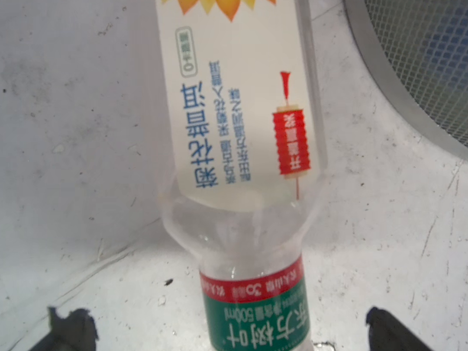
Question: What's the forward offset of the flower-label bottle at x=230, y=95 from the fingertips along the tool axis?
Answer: 0.8 in

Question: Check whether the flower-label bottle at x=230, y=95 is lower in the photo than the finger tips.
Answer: no

